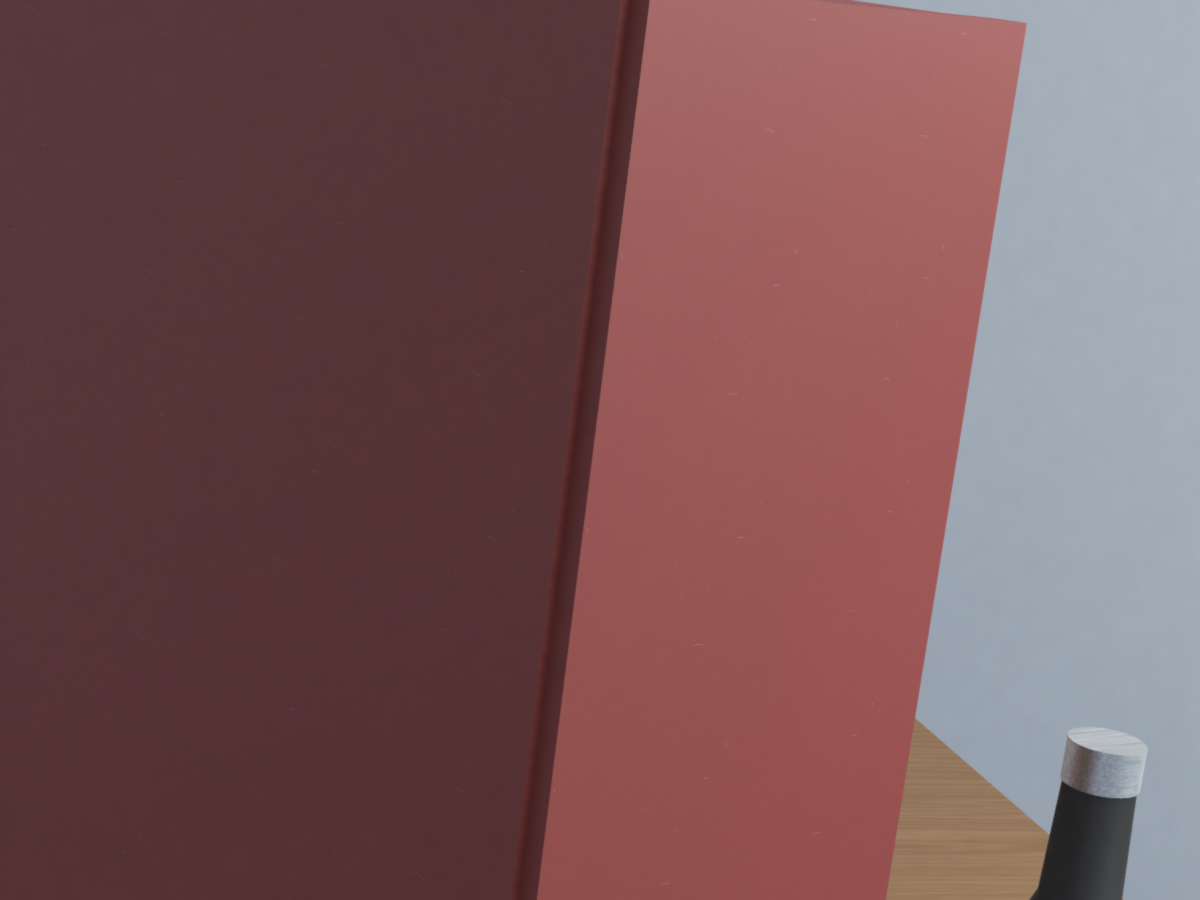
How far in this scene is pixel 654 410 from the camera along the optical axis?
24.50 inches

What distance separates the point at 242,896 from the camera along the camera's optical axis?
0.718m

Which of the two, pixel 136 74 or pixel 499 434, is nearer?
pixel 499 434

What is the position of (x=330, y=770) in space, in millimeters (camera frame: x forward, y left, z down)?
(684, 80, 95)

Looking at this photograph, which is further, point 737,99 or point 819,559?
point 819,559

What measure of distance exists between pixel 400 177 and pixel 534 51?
0.201 ft

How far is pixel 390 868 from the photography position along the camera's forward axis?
670mm

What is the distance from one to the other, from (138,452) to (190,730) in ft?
0.294

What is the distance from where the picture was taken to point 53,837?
0.785 m

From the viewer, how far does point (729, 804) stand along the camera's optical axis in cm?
69.3

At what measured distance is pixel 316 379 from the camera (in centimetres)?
67.5

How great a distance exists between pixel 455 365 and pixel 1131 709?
3.026m

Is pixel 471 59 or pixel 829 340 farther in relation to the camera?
pixel 829 340

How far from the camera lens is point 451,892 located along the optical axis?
653mm

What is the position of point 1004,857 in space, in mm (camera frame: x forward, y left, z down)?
(1566, -274, 276)

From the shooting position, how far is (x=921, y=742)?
1.778 meters

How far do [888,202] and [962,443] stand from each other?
9.776 feet

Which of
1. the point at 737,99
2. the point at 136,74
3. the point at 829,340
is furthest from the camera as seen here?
the point at 136,74

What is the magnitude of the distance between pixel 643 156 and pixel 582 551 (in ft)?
0.346

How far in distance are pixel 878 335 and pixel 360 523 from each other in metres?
0.164

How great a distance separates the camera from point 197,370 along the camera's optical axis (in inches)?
28.02

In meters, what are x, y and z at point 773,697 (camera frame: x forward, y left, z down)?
(0.696, -0.052, 0.074)

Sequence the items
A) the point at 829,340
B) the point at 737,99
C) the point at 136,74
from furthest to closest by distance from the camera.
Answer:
the point at 136,74, the point at 829,340, the point at 737,99
